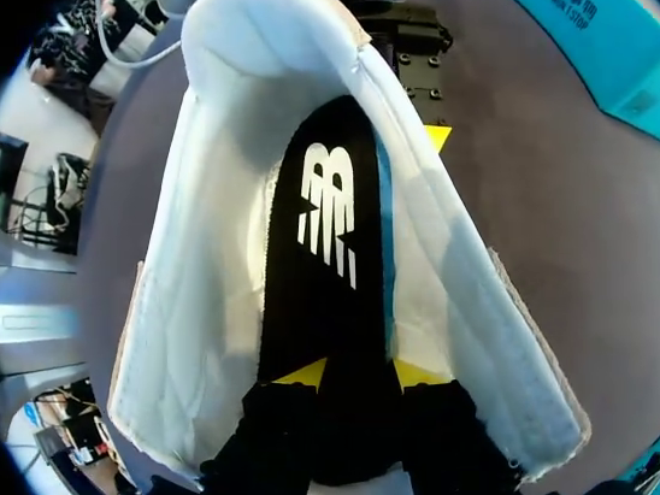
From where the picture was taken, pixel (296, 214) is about 11 centimetres away.
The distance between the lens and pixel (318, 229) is 10 centimetres.
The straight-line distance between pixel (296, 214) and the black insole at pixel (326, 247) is 2 centimetres.
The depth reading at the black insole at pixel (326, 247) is 10 centimetres.
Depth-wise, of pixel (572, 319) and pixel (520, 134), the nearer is pixel (572, 319).
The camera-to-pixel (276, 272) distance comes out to 11 centimetres.
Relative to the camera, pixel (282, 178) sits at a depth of 12 centimetres.
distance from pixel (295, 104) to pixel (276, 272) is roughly 8 centimetres
